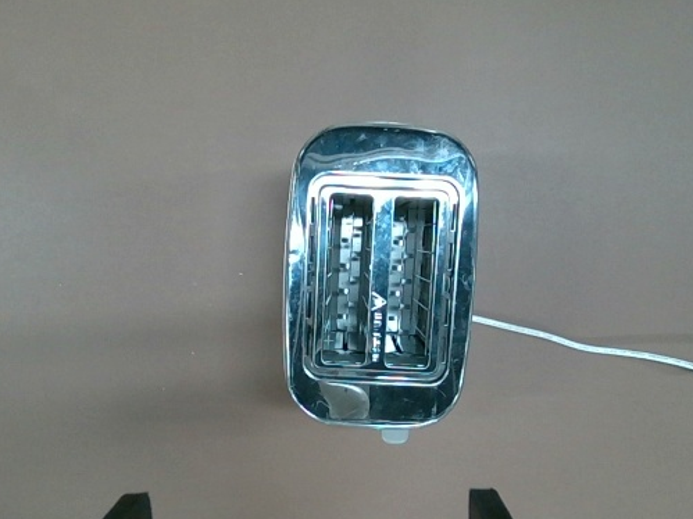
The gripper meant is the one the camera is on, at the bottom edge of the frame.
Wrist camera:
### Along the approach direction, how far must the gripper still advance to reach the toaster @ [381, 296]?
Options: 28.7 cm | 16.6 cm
28.7 cm

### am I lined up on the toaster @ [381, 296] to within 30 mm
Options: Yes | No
No

